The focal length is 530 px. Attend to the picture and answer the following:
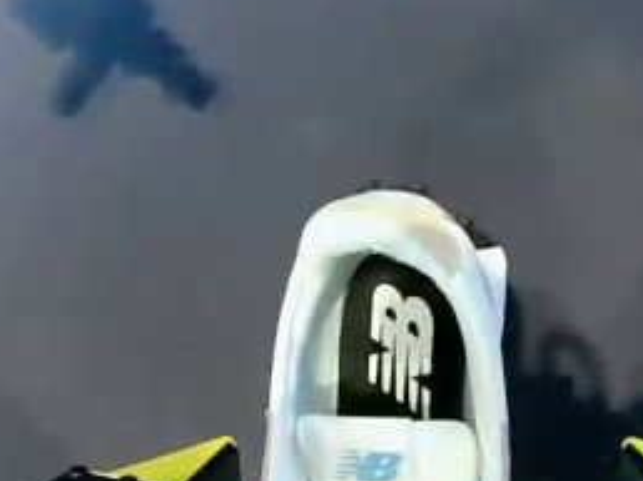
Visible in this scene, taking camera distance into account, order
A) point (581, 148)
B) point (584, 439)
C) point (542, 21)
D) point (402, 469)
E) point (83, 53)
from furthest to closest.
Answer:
point (83, 53) → point (542, 21) → point (581, 148) → point (584, 439) → point (402, 469)

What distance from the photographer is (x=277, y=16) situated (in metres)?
0.344

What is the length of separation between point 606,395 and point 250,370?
194 mm

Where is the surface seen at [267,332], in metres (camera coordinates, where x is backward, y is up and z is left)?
(-0.295, -0.051, 0.031)

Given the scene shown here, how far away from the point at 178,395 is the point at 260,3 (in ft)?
0.878

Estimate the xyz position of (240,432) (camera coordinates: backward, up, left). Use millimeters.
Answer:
(-288, -109, 50)

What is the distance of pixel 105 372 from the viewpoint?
32.9 centimetres

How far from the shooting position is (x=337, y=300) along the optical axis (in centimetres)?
23.0

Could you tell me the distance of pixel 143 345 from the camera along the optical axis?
32.2 centimetres

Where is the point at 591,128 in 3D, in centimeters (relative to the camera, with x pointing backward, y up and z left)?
(-25.8, 6.3, -14.6)

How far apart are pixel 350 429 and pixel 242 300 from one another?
5.41 inches

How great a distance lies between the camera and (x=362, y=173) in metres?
0.296

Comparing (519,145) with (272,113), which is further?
(272,113)

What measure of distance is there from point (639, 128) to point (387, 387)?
0.196 m

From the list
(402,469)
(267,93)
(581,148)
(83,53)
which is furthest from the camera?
(83,53)

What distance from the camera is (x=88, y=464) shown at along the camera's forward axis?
1.051ft

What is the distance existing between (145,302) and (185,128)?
0.117 m

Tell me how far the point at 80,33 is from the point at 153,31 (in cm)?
9.5

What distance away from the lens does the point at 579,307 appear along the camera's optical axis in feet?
0.794

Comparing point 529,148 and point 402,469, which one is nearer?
point 402,469

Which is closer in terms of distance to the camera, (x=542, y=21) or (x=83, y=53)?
(x=542, y=21)

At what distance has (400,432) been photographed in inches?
6.93

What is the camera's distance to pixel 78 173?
374 millimetres
